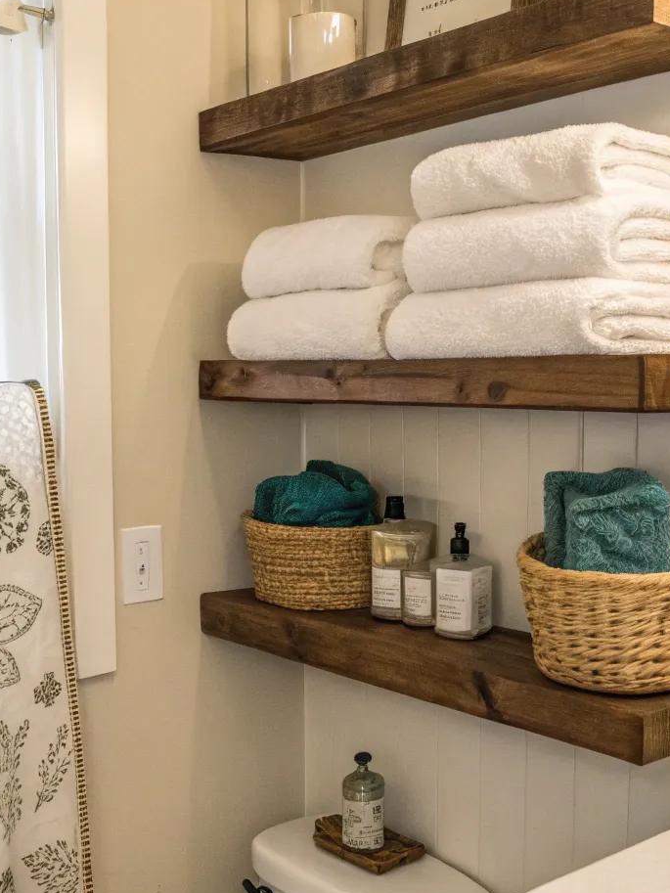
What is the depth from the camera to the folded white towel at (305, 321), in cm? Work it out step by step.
Opposite edges: (226, 338), (388, 320)
Actual size parallel to the image plane ~ 23.0 cm
Size in the image = sqrt((388 - 226)**2 + (338 - 320)**2) = 163 px
Focal length ~ 1140 px
Depth = focal length * actual size / size in the image = 1140 * 23.0 / 163 = 160.9 cm
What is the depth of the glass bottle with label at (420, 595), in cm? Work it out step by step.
Opposite edges: (418, 567), (418, 627)
Actual size parallel to the image plane ~ 8.6 cm
Size in the image = 627 - 567 = 60 px
Depth = focal length * actual size / size in the image = 1140 * 8.6 / 60 = 163.4 cm
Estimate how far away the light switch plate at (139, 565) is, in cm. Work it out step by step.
Opposite edges: (140, 527), (142, 603)
Actual size parallel to the image plane ~ 12.1 cm
Size in the image = sqrt((142 - 140)**2 + (603 - 527)**2) = 76 px
Depth = focal length * actual size / size in the image = 1140 * 12.1 / 76 = 181.5 cm
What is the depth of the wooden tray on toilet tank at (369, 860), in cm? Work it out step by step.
Opposite edges: (314, 823), (422, 858)
Actual size parallel to the image plane ~ 17.4 cm
Size in the image = sqrt((422 - 314)**2 + (858 - 823)**2) = 114 px
Depth = focal length * actual size / size in the image = 1140 * 17.4 / 114 = 174.0 cm
